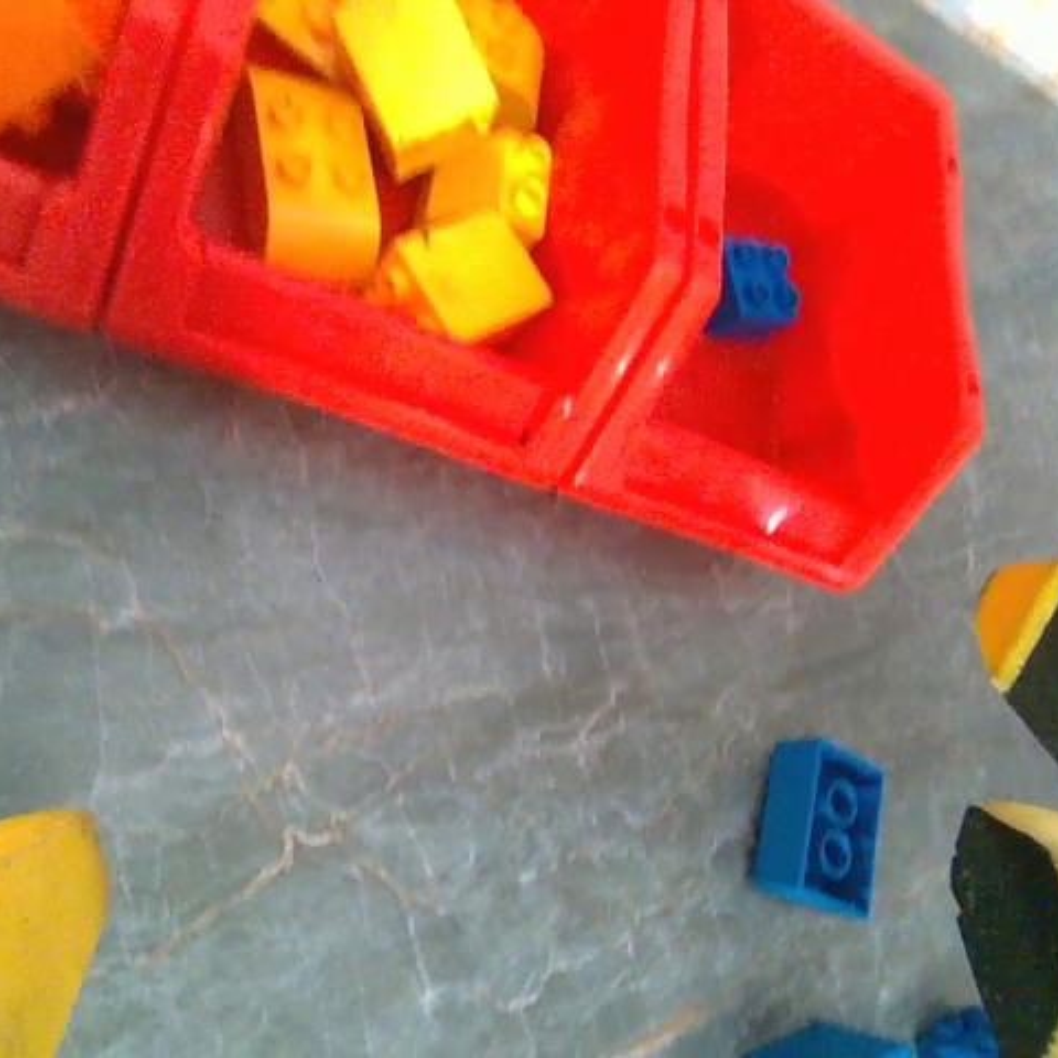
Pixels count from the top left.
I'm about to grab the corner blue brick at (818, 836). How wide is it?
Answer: The physical width of the corner blue brick at (818, 836) comes out to 1.5 inches.
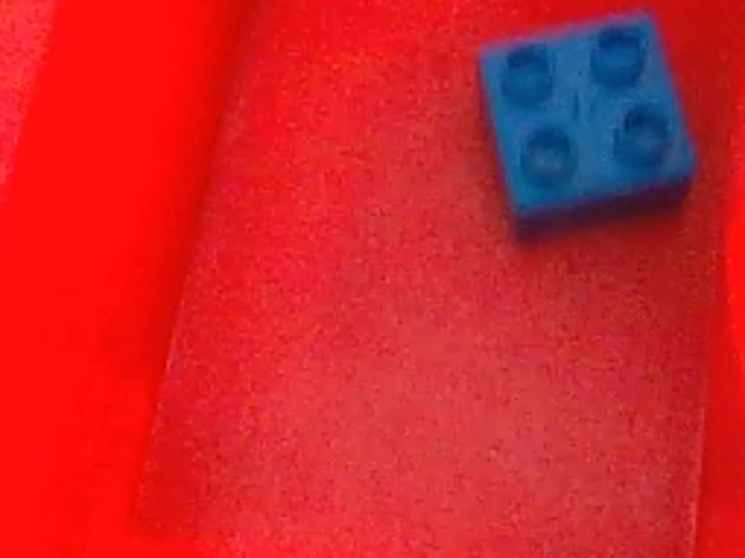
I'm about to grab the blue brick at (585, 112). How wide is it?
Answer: The physical width of the blue brick at (585, 112) comes out to 1.2 inches.
